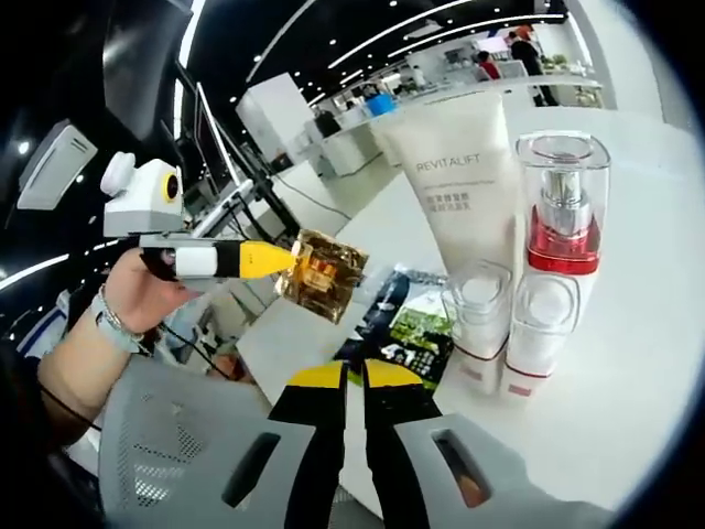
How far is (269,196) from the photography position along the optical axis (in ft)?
1.928

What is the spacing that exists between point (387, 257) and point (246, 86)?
15.416 feet

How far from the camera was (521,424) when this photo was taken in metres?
0.103

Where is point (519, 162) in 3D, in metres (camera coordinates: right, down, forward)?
(0.065, -0.039, 0.069)

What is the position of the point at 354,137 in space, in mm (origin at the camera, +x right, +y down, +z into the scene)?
(-15, -1906, 3253)

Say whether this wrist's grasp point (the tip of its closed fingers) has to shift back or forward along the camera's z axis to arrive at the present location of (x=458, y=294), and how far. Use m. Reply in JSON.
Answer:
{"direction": "back", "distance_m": 0.037}

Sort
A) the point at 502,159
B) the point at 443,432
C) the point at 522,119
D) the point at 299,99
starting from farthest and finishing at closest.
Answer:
the point at 299,99 > the point at 522,119 > the point at 502,159 > the point at 443,432

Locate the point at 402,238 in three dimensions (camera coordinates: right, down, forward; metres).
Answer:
(0.073, -0.034, 0.353)

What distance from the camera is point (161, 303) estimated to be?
162 mm

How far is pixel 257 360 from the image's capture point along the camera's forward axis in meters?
0.301

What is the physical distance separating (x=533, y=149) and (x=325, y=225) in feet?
7.175

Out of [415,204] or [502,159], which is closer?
[502,159]

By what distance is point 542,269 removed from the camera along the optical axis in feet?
0.237

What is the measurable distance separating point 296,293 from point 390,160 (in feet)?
10.359

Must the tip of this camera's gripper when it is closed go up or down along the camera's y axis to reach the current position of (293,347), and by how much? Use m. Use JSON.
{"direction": "down", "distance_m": 0.061}

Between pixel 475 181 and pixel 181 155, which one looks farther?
pixel 181 155

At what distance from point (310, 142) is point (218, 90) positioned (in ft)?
6.714

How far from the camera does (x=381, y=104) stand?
2.441 m

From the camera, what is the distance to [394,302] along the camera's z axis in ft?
0.851

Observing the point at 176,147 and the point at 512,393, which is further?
the point at 176,147

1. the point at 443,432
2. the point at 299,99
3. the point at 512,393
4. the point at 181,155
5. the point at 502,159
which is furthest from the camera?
the point at 299,99

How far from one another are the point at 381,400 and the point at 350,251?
122 millimetres

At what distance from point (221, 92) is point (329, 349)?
4.590 metres

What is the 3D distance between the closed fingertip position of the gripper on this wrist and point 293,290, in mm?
94

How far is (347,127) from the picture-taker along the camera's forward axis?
299.2cm

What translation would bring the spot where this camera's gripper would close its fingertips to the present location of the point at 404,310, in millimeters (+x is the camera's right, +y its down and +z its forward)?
(42, -1, 117)

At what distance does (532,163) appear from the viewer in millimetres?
64
